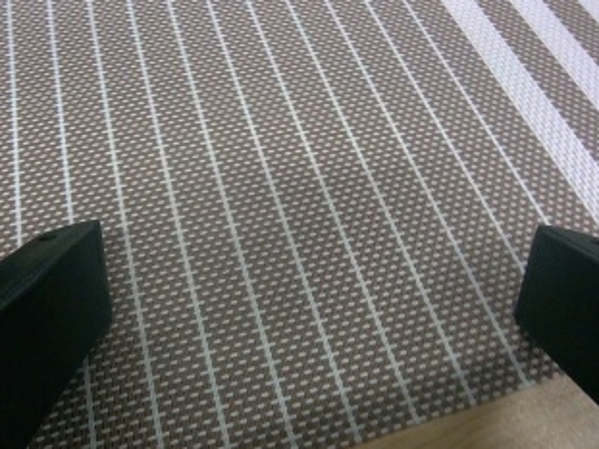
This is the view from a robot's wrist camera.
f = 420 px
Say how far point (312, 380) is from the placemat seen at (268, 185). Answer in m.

0.049 m

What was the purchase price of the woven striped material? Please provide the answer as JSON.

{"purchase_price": null, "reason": "The price cannot be determined from the photo."}

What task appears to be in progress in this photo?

The gripper appears to be positioned over a woven striped mat with its jaws open, possibly to grasp or manipulate it, although the exact task is unclear.

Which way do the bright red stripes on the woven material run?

The stripes are whitish, not red.

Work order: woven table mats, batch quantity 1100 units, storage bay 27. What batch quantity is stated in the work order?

The work order states a batch quantity of 1100 units.

